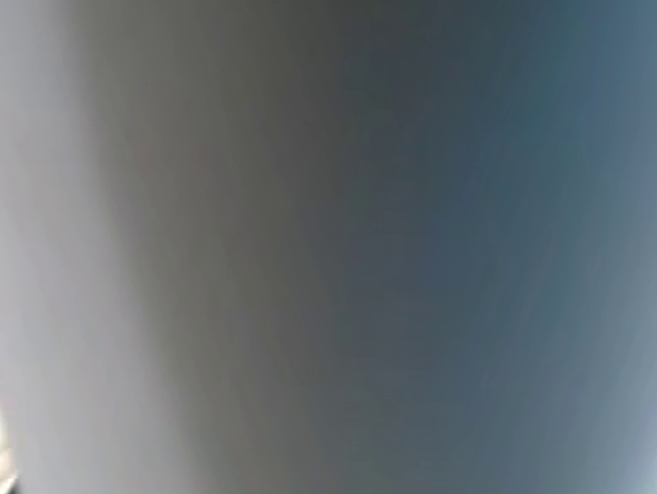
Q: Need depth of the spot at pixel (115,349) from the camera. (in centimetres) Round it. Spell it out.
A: six centimetres
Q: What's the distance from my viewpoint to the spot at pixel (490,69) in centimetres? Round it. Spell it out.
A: five centimetres
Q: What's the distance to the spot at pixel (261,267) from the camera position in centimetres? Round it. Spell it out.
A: five centimetres
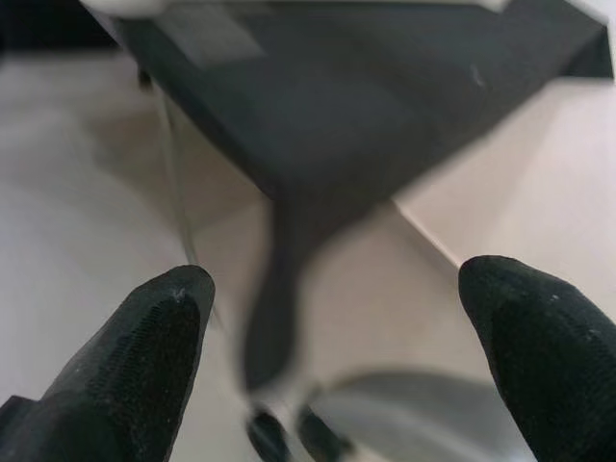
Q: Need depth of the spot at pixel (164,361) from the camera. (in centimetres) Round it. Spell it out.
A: seven centimetres
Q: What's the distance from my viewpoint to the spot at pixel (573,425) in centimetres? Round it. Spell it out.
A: six centimetres
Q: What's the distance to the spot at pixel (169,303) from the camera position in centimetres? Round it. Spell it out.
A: seven centimetres
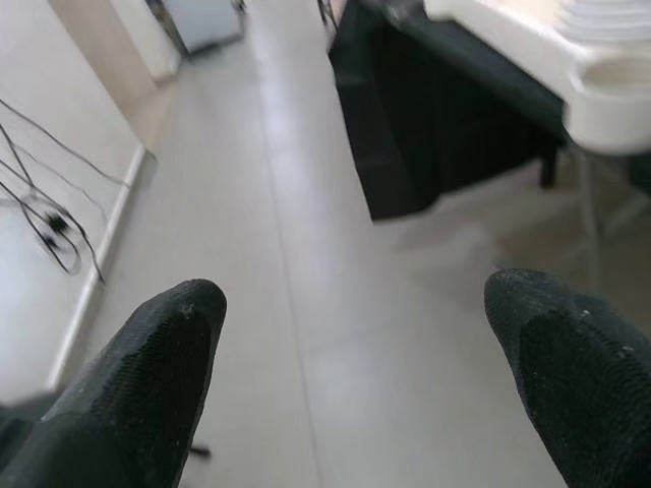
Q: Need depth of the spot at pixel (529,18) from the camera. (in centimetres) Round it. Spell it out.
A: thirty-five centimetres
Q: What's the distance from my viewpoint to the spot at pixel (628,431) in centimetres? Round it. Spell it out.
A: six centimetres
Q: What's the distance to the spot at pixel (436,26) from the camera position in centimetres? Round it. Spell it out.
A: forty-eight centimetres
